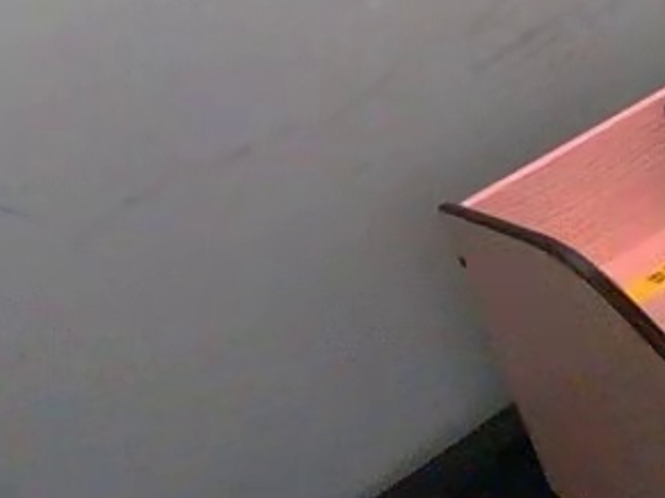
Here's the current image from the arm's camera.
> I'm trying to tell which is farther from the camera, the surface at [590, 403] or the surface at [622, 49].
The surface at [622, 49]
> What's the distance to the surface at [373, 366] from the camera position?
Approximately 51.1 cm
> Depth to the surface at [302, 17], please.
Approximately 44.2 cm
> At what distance from the camera does the surface at [538, 44] appear?
Approximately 49.5 cm
> Camera-to-surface at [339, 229] range?
Approximately 48.1 cm
> Check: the surface at [62, 476] nearer than 29 cm to camera? Answer yes or no.
No
> How far apart, point to point, are the surface at [590, 403] and the surface at [373, 366]?
Approximately 15.3 cm
